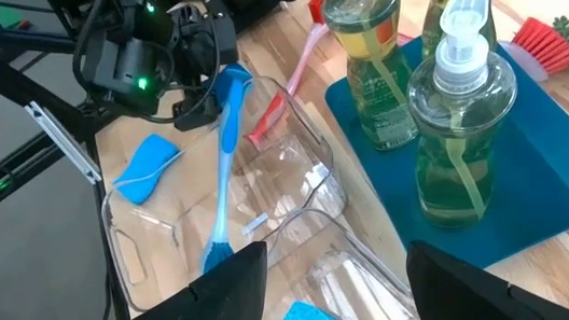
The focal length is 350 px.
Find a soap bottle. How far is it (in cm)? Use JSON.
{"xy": [461, 84], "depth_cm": 19.1}
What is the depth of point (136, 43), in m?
0.35
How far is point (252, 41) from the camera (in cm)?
58.9
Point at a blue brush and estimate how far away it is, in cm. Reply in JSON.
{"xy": [234, 75], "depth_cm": 38.8}
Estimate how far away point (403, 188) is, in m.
0.41
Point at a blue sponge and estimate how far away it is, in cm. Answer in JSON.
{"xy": [155, 151], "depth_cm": 54.6}
